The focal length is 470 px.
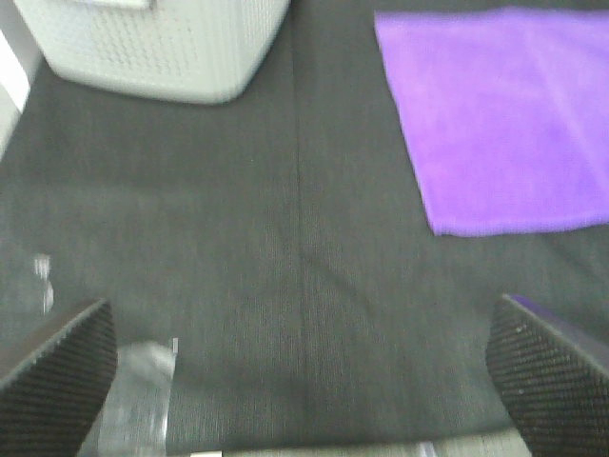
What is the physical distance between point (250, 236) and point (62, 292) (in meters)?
0.157

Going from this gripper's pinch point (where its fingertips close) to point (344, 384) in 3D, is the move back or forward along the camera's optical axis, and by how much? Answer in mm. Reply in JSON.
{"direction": "forward", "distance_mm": 222}

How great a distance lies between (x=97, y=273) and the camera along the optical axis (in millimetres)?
391

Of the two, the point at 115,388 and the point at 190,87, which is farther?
the point at 190,87

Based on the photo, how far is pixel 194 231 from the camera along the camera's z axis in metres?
0.416

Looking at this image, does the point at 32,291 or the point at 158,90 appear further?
the point at 158,90

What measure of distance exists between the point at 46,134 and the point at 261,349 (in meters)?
0.318

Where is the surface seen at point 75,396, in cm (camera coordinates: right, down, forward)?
(-4.8, 4.0, 10.1)

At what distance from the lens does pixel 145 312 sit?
372mm

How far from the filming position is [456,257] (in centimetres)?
40.6

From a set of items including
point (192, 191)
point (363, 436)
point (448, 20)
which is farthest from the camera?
point (448, 20)

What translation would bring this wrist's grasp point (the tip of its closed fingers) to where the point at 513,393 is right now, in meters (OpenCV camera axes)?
(0.049, 0.012, -0.010)

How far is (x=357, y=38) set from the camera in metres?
0.584

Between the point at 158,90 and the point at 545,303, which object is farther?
the point at 158,90

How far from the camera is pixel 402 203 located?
0.438 metres

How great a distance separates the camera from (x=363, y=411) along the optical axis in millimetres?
333

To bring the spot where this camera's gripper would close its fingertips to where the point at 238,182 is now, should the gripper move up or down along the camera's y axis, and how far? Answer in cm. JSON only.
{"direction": "up", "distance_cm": 5.6}

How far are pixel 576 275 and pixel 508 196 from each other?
0.089 meters

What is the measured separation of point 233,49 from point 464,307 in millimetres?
319

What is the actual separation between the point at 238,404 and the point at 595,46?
1.892 ft

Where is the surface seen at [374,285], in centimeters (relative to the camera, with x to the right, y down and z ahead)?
(5.9, 6.4, 38.9)

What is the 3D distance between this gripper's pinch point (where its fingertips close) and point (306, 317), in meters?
0.257

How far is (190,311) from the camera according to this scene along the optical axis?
0.373 m

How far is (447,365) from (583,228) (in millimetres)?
189

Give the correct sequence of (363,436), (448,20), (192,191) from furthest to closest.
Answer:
(448,20) → (192,191) → (363,436)

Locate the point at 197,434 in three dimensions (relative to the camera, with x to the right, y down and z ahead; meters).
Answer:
(-0.072, 0.155, 0.323)

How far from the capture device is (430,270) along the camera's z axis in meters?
0.397
